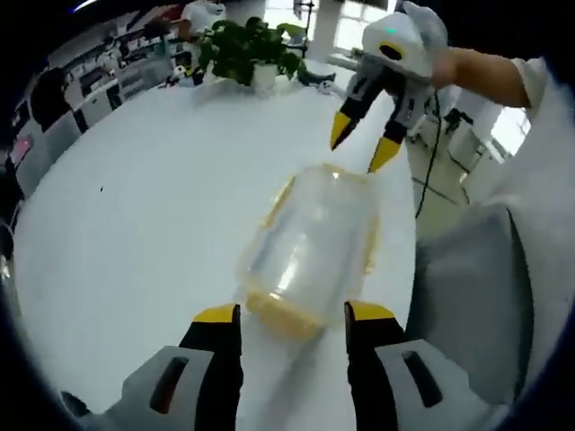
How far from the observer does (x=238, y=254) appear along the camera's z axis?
227 mm

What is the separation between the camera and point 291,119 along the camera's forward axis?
44.7cm

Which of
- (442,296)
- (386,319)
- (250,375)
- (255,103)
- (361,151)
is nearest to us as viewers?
(386,319)

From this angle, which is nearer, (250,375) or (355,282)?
(250,375)

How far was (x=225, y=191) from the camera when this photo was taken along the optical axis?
0.921 ft

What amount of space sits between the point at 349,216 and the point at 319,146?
0.597ft

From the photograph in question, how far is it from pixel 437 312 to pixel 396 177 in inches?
11.62

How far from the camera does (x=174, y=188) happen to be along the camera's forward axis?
0.270 meters

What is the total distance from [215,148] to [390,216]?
13.91 inches

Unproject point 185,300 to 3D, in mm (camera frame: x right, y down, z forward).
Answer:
(-124, 97, 181)

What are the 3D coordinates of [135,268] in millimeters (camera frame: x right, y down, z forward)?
(-211, 70, 184)

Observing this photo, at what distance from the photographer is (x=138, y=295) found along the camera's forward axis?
166 mm

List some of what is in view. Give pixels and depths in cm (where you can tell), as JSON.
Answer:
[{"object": "white table", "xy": [135, 197], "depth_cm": 24.6}, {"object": "clear container", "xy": [310, 247]}]

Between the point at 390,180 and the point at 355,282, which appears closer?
the point at 355,282

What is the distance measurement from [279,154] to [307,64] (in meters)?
1.239

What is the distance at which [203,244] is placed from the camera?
0.740ft

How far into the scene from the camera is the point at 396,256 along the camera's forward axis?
0.259 meters

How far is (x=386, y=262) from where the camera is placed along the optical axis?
9.86 inches
